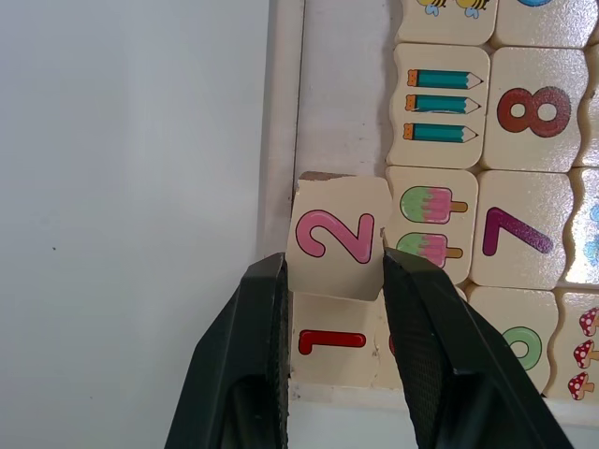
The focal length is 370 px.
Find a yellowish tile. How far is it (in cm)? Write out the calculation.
Location: (537, 88)
Opposite edges: (529, 170), (542, 50)
Span in pixels = √((542 − 529)² + (170 − 50)²) = 121 px
True span ≈ 3.5 cm
Depth = focal length × true span / span in pixels = 370 × 3.5 / 121 = 10.7 cm
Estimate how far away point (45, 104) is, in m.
0.114
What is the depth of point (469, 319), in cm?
6.7
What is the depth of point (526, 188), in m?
0.109
